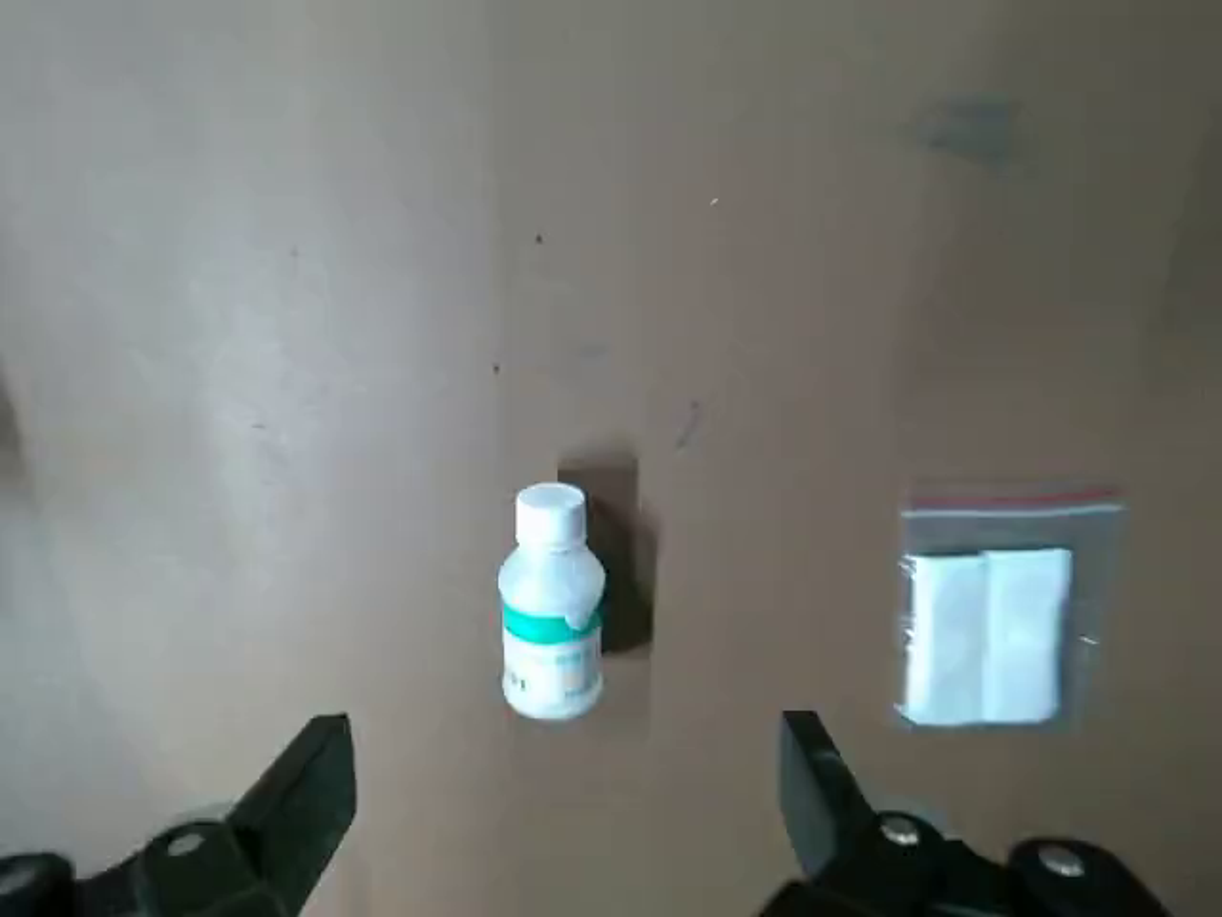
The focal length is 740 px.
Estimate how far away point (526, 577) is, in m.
0.31
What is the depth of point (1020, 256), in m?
0.28
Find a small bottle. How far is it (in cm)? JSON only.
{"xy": [554, 577], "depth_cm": 30.7}
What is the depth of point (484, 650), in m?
0.37
